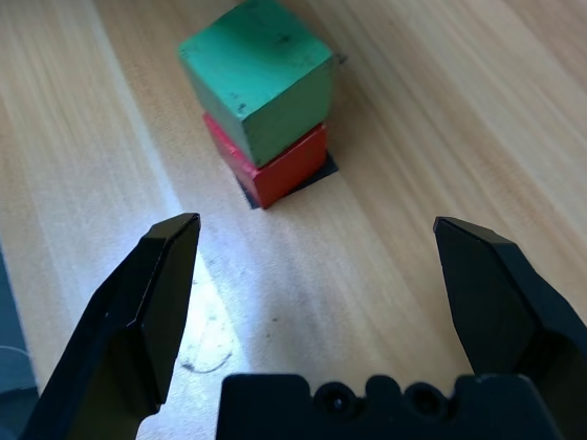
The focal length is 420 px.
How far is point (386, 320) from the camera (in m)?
0.181
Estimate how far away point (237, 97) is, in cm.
13.7
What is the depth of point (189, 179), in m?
0.215
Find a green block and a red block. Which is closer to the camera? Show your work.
Green block: at (259, 70), depth: about 14.0 cm
Red block: at (268, 182), depth: about 18.4 cm
Comparison: 14.0 < 18.4
Answer: green block
